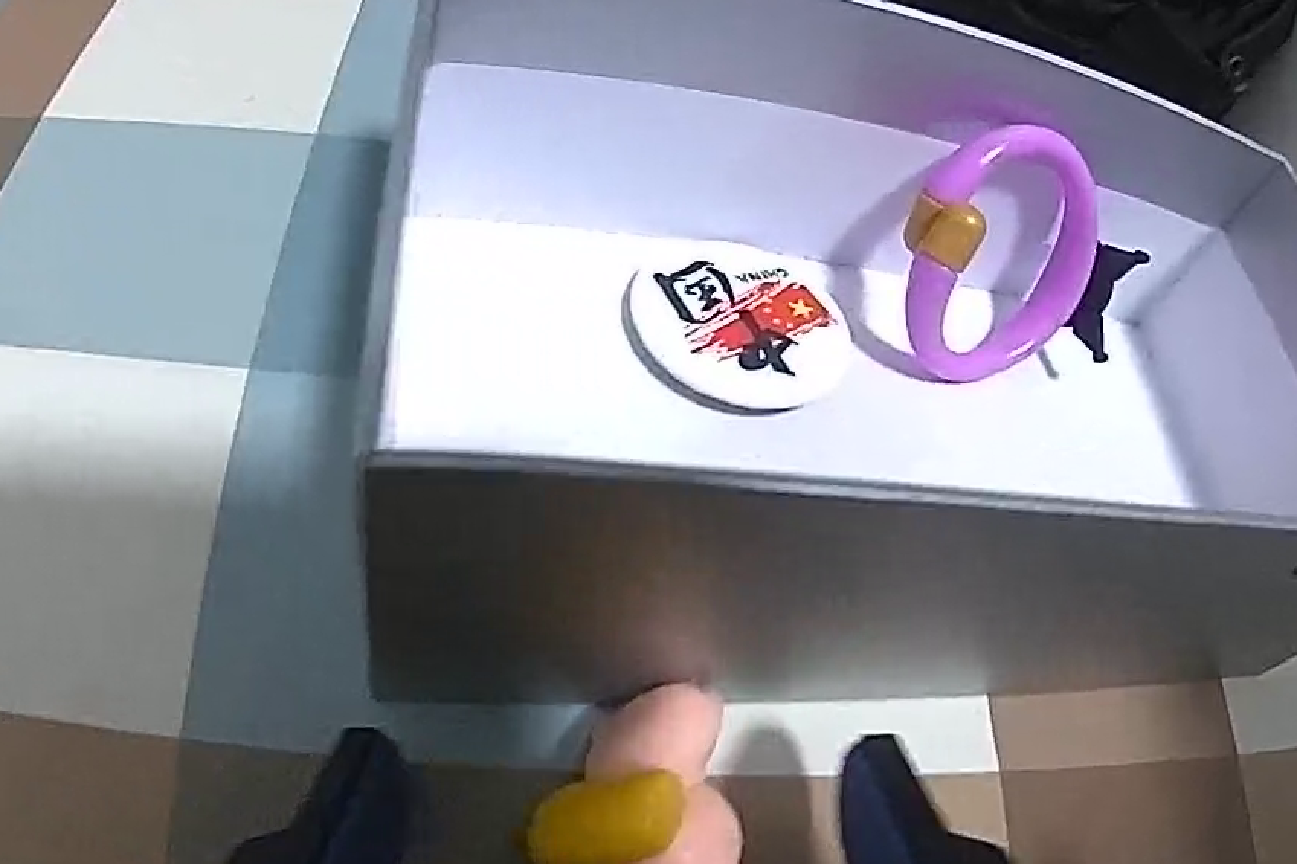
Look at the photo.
> Am I right that the round white badge is wider than 2 cm? (yes/no)
yes
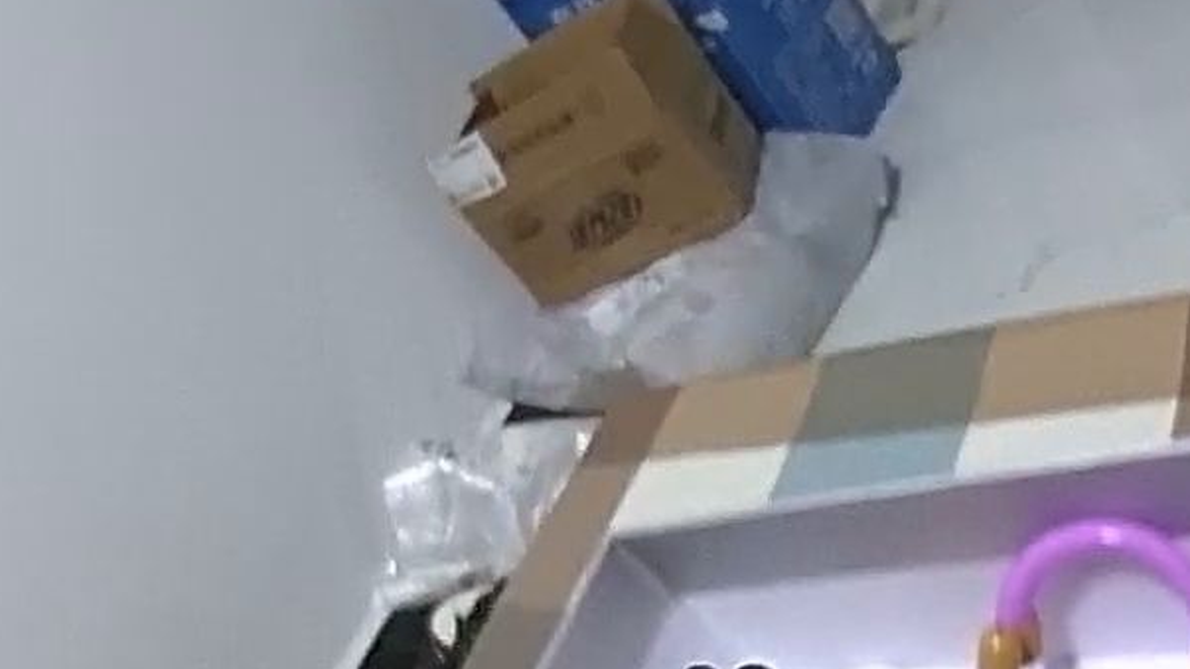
> Am I right that the box located at (608, 152) is wider than 60 cm? (yes/no)
no
